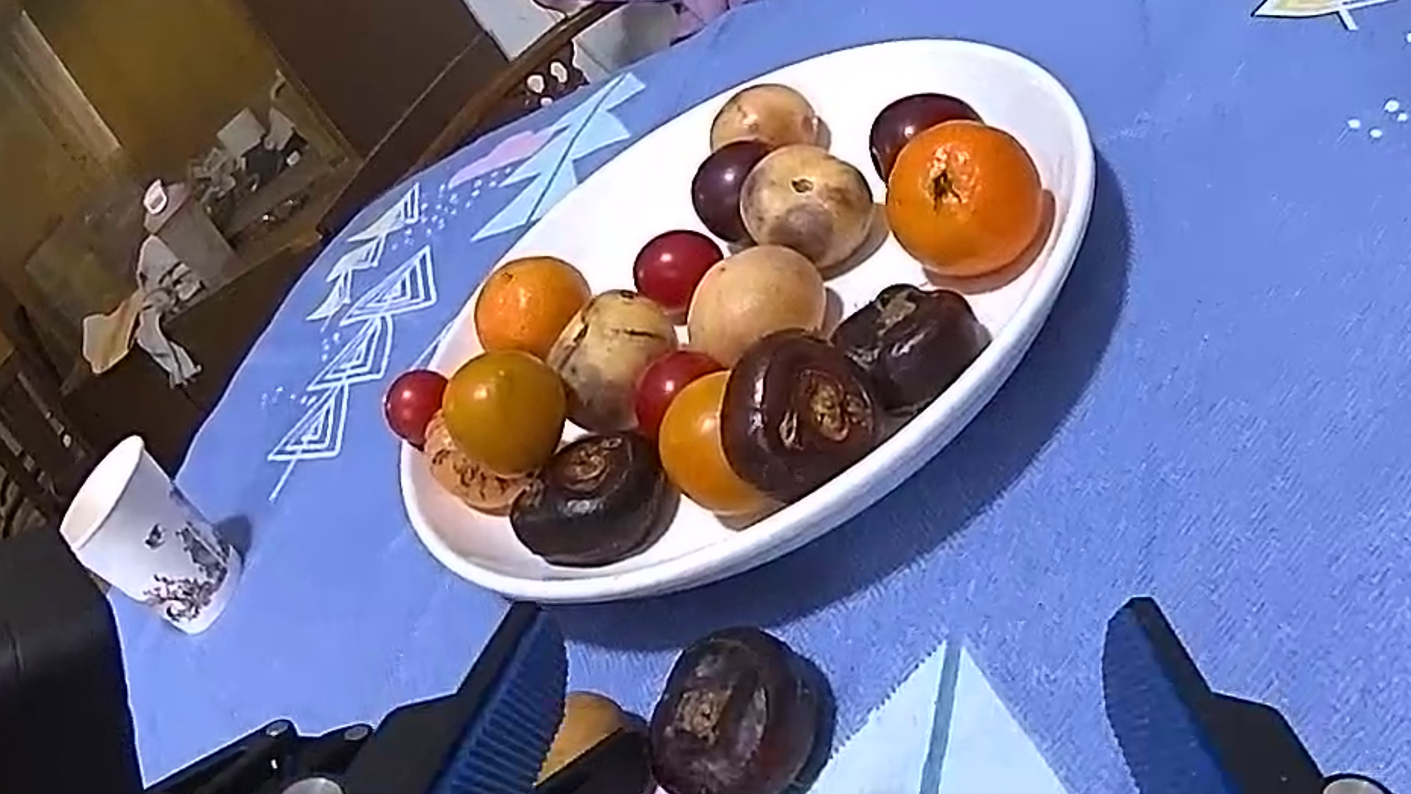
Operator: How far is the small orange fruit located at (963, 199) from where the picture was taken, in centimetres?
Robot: 25.1cm or so.
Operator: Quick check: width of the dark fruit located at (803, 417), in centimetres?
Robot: Close to 3.7cm.
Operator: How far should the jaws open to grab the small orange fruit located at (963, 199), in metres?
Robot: About 0.045m across.
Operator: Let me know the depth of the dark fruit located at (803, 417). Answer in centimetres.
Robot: The depth is 21.0cm.
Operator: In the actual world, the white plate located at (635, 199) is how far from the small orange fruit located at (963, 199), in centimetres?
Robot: Close to 19.4cm.
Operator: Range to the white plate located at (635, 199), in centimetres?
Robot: Roughly 39.8cm.
